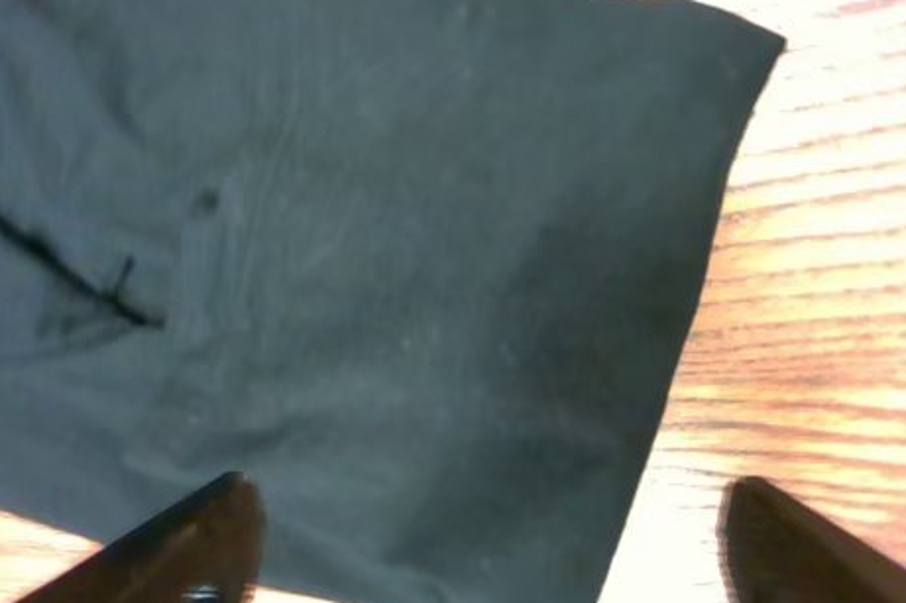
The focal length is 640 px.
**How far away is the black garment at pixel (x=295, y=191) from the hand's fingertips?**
Distance is 17 centimetres.

